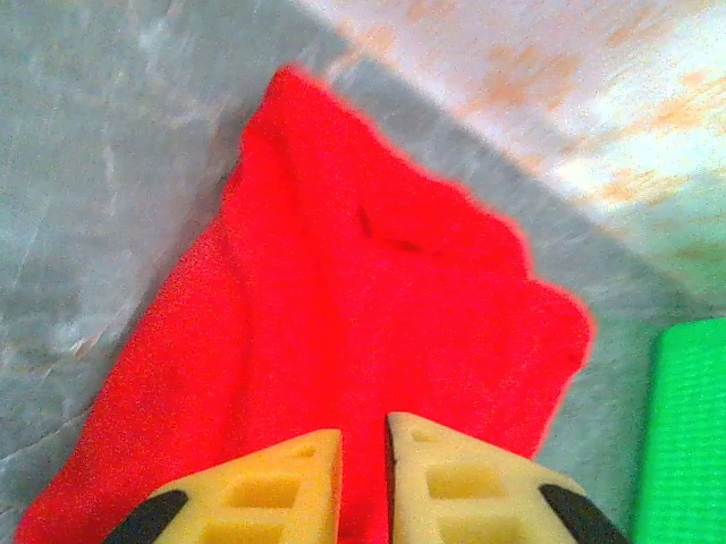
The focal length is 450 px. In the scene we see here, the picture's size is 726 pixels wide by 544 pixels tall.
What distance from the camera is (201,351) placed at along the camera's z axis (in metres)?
0.157

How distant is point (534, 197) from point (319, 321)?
0.194 meters

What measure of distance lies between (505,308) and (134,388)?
0.602ft

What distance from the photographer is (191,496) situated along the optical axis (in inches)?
2.49

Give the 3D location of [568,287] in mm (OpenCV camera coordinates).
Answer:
(153, 10, 322)

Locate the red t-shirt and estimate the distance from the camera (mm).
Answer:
[374, 283], 201 mm

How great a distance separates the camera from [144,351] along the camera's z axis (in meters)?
0.149

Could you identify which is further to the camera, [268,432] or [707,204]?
[707,204]

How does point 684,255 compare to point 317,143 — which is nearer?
point 317,143

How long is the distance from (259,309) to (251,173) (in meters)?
0.053

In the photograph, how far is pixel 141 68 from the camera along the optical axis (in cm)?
15.8

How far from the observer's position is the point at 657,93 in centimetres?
22.9

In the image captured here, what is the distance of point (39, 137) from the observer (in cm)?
13.9

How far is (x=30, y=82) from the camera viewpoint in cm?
13.8

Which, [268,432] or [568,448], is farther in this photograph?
[568,448]

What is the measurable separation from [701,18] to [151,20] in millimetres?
220

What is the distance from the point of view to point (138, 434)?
5.68 inches

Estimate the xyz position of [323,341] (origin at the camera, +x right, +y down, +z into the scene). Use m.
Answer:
(-0.014, 0.028, 0.181)
